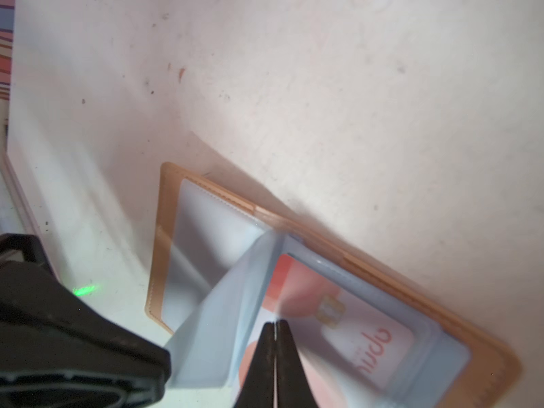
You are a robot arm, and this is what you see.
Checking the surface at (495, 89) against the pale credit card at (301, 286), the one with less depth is the surface at (495, 89).
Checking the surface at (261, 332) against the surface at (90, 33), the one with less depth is the surface at (261, 332).
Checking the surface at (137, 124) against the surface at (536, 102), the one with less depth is the surface at (536, 102).
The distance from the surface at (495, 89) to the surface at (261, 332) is 4 inches.
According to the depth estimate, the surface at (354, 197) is 3 inches from the camera.
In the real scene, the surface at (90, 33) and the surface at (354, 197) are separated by 9 inches, point to point.
